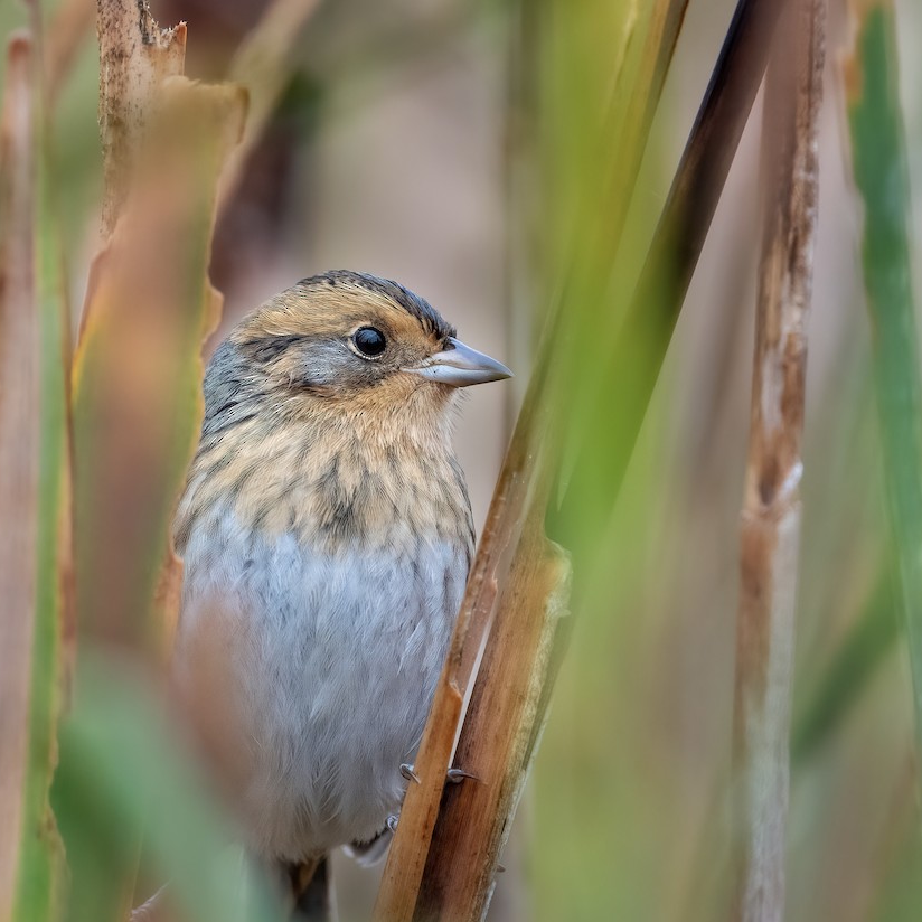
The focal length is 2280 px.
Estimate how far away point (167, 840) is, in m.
0.175
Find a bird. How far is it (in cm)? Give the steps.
Pixel: (323, 565)
Edges: (297, 914), (345, 270)
Apparent size = √((345 − 297)² + (914 − 270)²) = 646 px
Actual size ≈ 7.4 cm
Depth = focal length × actual size ÷ apparent size = 2280 × 7.4 ÷ 646 = 26.1 cm
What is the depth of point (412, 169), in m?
0.325
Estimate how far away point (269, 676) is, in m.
0.256
